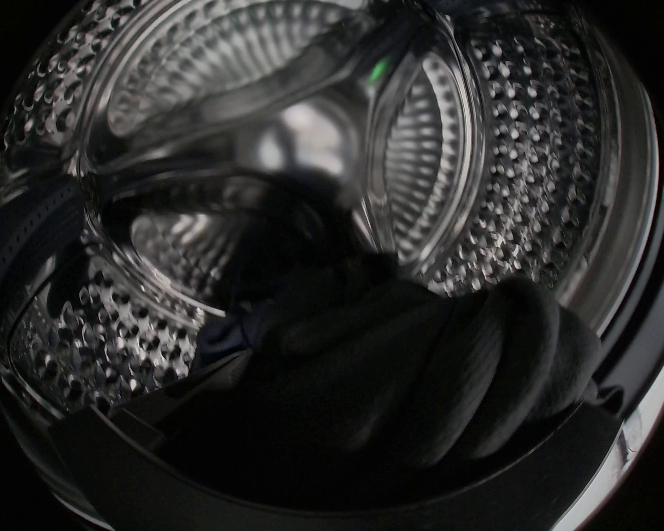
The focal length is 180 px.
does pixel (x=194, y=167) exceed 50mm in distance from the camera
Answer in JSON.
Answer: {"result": true}
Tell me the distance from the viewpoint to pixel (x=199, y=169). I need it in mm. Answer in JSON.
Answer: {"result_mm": 118}
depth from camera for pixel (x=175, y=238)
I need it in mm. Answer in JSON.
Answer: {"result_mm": 152}
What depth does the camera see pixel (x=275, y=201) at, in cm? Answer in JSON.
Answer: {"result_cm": 15.6}
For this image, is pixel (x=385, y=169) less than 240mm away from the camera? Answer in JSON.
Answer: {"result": true}
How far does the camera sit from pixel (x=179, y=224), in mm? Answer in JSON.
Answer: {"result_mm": 144}
